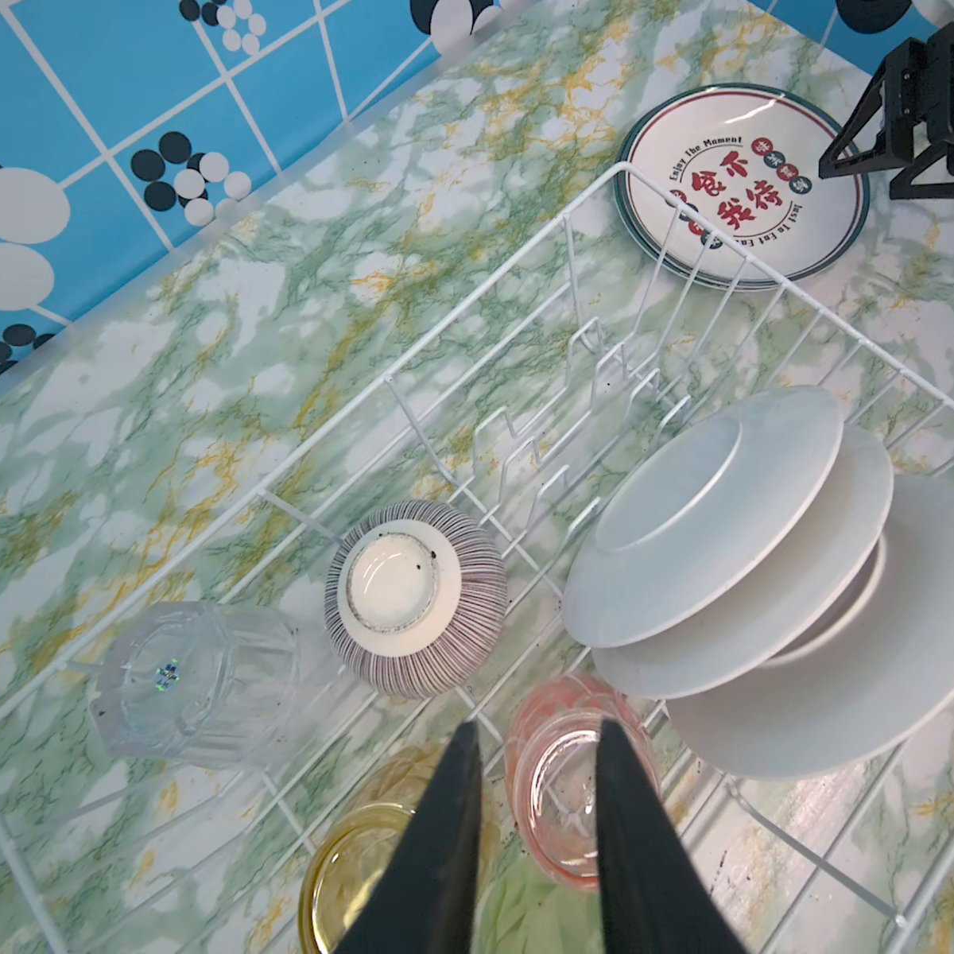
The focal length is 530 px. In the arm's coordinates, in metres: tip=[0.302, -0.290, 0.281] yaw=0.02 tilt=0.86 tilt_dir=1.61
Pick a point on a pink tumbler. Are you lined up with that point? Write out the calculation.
Pink tumbler: pixel (551, 785)
Spot straight below the gripper: (538, 708)
Offset right in the image ≈ 0.004 m
Offset up in the image ≈ -0.027 m
Image right, in the arm's axes = (cos(yaw), sin(yaw)) = (cos(0.02), sin(0.02)) = (1.000, 0.020)
Image up, in the arm's axes = (-sin(yaw), cos(yaw)) = (-0.020, 1.000)
Move = offset right · image right + offset up · image up = 0.004 · (1.000, 0.020) + (-0.027) · (-0.020, 1.000) = (0.005, -0.027) m
Goal = tip + move = (0.302, -0.290) + (0.005, -0.027) = (0.307, -0.317) m
Distance to move = √(0.005² + (-0.027)²) = 0.027 m
Lined up (within 0.02 m)? 0.027 ≥ 0.02, so no
